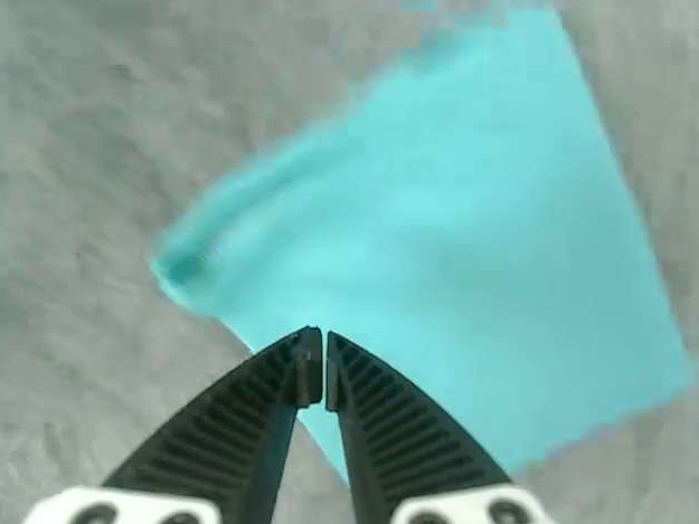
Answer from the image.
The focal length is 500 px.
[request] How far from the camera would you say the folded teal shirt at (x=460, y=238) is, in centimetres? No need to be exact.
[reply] around 20 centimeters
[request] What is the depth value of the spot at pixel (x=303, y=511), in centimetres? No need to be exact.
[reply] around 24 centimeters
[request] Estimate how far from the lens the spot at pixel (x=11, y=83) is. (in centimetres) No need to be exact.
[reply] around 17 centimeters
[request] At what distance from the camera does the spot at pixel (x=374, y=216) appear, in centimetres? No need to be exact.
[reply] around 19 centimeters
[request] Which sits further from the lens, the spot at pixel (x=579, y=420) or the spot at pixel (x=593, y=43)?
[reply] the spot at pixel (x=579, y=420)
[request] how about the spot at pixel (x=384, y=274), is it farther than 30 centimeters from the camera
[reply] no
